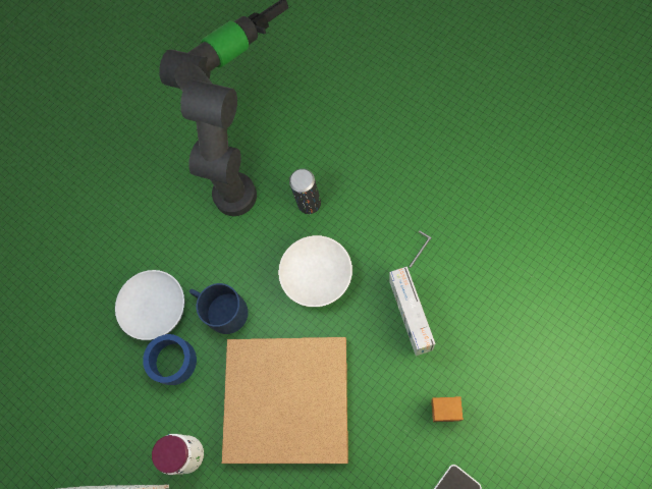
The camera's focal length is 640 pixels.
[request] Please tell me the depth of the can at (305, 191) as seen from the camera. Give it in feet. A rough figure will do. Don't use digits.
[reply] Four feet
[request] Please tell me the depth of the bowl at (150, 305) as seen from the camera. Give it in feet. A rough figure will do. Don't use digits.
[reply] Five feet
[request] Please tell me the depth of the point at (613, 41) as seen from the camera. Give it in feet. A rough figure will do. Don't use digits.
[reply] Five feet
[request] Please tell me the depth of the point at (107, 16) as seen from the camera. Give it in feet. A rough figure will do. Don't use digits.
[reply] Five feet
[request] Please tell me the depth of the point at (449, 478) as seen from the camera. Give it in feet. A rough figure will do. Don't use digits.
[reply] Four feet
